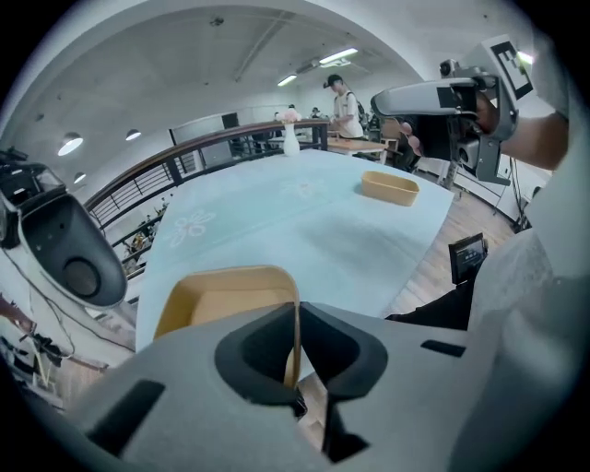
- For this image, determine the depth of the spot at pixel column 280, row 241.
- Close to 25 centimeters.
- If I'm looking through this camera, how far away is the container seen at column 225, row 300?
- The container seen at column 225, row 300 sits about 15 centimeters away.
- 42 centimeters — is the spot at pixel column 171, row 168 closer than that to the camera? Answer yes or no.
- no
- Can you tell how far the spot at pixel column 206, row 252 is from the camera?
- About 25 centimeters.
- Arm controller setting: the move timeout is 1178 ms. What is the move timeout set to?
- 1178 ms
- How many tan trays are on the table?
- Two
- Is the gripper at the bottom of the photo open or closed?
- Closed on a tray's edge
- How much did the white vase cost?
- The photo can't tell us what the vase cost.
